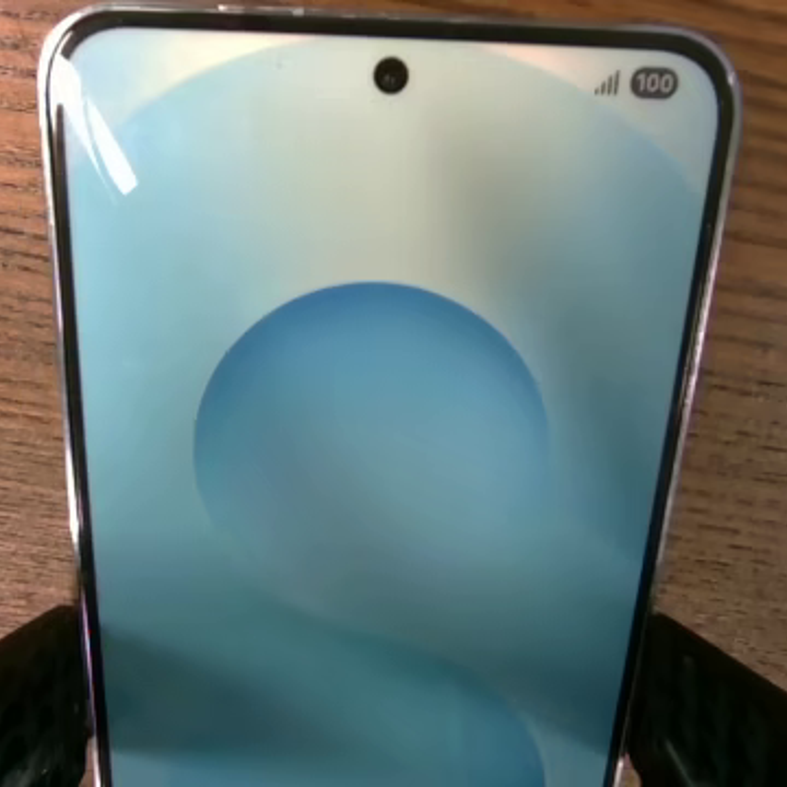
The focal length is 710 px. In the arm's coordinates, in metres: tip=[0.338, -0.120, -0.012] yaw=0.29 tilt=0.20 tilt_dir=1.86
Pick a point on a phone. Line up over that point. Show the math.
Phone: at (390, 206)
Spot straight below the gripper: (361, 646)
Error right in the picture ≈ 0.002 m
Error up in the picture ≈ 0.057 m
Picture right, in the arm's axes = (cos(yaw), sin(yaw)) = (cos(0.29), sin(0.29)) = (0.958, 0.286)
Picture up, in the arm's axes = (-sin(yaw), cos(yaw)) = (-0.286, 0.958)
Move = error right · picture right + error up · picture up = 0.002 · (0.958, 0.286) + 0.057 · (-0.286, 0.958) = (-0.014, 0.055) m
Goal = tip + move = (0.338, -0.120) + (-0.014, 0.055) = (0.324, -0.065) m
Distance to move = √((-0.014)² + 0.055²) = 0.057 m
Lined up before the move (within 0.02 m)? 0.057 ≥ 0.02, so no
